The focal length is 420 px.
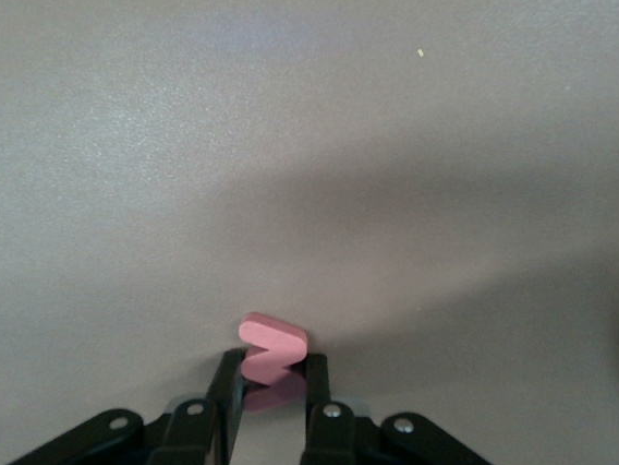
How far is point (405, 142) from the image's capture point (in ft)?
0.479

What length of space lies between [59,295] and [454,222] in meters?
0.149

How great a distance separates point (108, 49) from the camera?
0.470 feet

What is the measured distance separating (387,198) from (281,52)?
0.202ft

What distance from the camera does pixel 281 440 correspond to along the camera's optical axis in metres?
0.165

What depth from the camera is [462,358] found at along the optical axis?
158 millimetres

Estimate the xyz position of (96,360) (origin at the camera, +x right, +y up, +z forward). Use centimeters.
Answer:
(-8.2, -5.0, 16.2)

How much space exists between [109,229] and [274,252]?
6.1cm

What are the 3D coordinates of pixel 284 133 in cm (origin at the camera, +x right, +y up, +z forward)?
(-0.9, 3.4, 14.6)

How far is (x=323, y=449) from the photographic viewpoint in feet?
0.317

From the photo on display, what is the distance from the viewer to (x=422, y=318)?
0.511 ft

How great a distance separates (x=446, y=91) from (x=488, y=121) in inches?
0.71

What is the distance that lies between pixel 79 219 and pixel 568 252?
17.8cm

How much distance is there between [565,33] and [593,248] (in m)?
0.074

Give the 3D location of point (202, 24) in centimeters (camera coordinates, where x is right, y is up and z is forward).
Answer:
(-3.7, 7.1, 14.1)

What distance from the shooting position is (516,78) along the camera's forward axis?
142 mm

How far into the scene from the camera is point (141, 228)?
0.153 metres

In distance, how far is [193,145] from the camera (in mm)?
148
